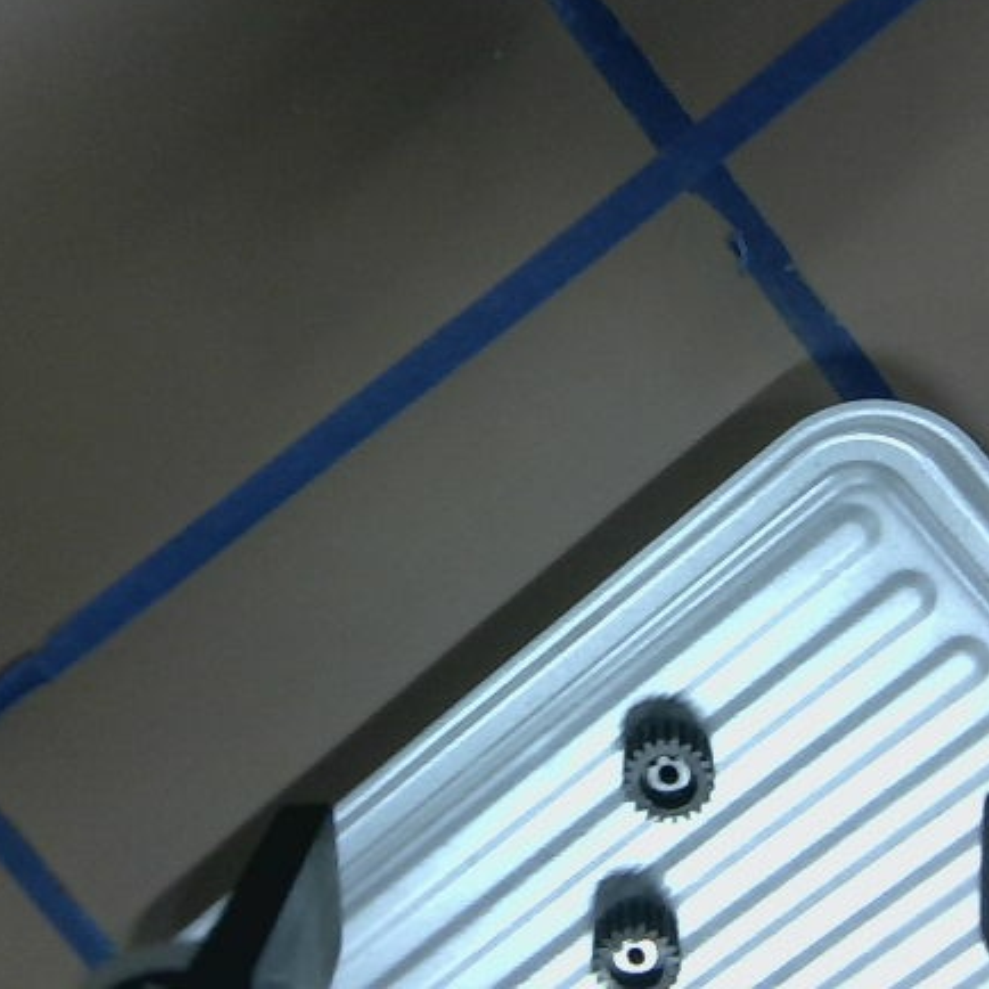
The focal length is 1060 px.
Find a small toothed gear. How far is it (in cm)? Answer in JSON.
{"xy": [668, 750], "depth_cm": 24.1}
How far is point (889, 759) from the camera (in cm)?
24.7
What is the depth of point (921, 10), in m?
0.227
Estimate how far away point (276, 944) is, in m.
0.115
